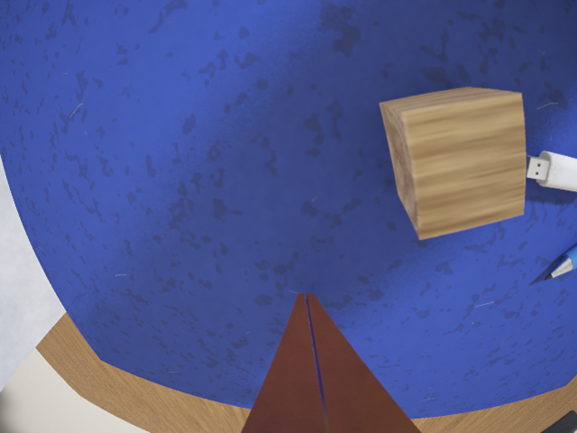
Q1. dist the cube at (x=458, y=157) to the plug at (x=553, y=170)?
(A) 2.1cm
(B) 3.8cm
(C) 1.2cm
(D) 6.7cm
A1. (D) 6.7cm

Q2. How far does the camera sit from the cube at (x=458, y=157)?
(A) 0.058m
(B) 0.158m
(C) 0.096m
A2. (A) 0.058m

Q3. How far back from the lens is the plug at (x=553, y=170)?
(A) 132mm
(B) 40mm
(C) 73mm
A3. (C) 73mm

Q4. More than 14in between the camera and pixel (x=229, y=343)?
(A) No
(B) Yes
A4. (A) No

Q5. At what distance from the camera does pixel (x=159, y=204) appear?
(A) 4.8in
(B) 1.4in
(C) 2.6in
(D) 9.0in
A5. (A) 4.8in

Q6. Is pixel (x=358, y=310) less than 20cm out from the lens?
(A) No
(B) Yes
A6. (B) Yes

